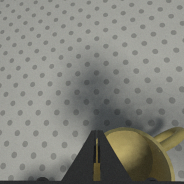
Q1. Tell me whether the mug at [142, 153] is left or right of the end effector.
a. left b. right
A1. b. right

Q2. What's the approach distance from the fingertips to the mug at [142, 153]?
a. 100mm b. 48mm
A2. a. 100mm

